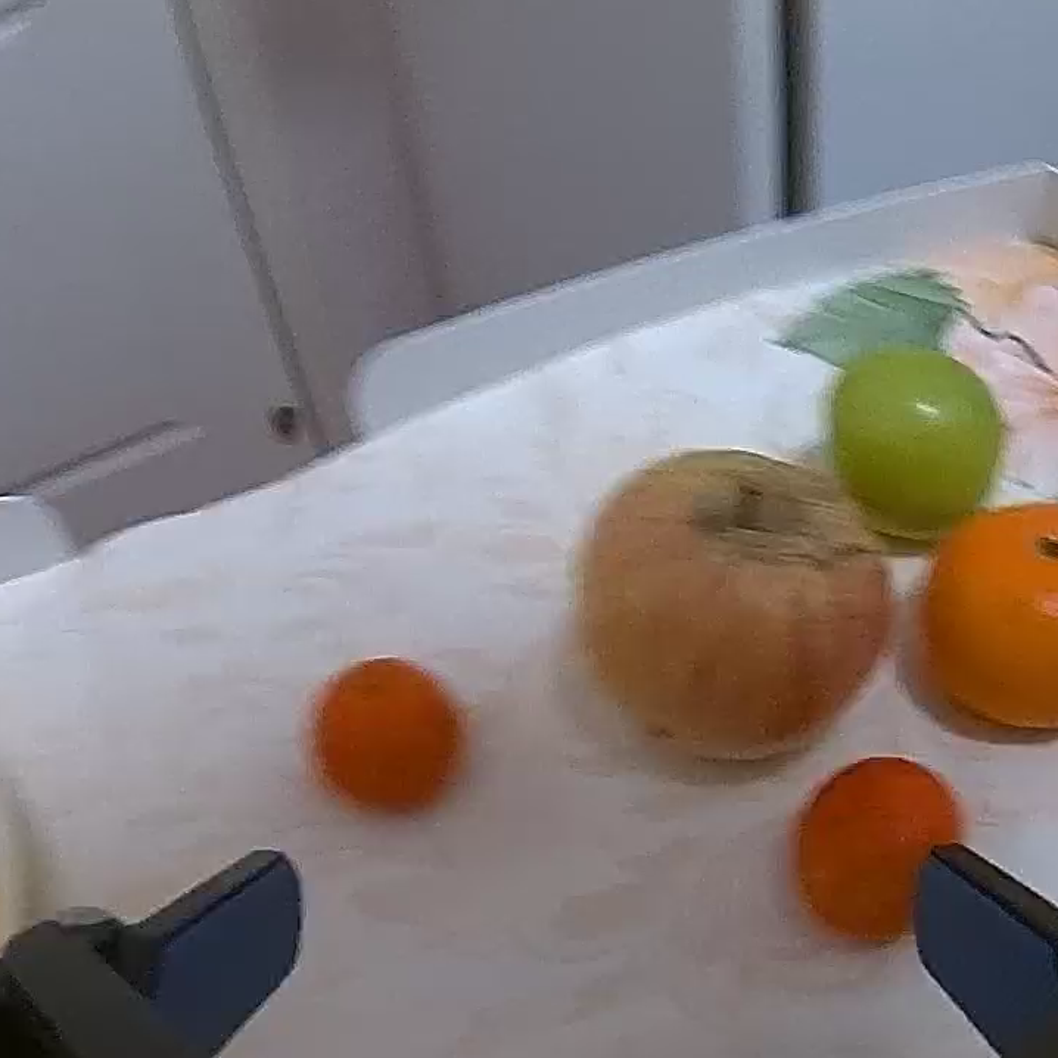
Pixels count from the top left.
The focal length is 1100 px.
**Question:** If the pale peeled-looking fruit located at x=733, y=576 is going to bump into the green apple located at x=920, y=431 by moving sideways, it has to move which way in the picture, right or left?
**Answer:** right

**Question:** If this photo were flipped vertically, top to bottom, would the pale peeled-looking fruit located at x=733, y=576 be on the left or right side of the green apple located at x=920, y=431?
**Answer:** left

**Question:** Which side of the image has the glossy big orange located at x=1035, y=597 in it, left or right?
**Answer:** right

